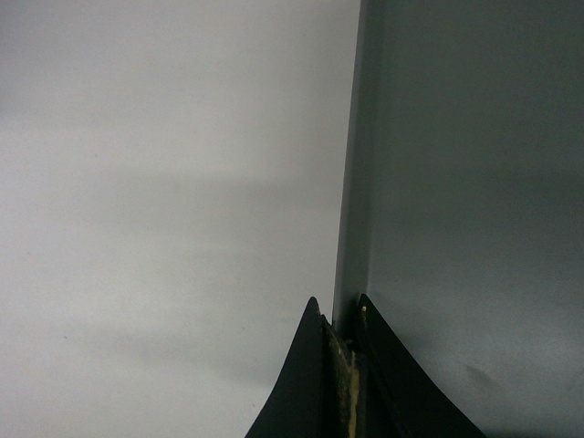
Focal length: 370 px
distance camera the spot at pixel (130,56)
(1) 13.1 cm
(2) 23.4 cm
2
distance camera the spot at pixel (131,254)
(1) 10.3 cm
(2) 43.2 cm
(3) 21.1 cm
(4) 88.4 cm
3
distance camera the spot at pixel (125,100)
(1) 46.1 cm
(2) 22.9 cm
2
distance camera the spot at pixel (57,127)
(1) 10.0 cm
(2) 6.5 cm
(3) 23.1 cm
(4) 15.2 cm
3
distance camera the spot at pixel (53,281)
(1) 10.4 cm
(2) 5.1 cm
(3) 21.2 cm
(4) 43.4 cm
3
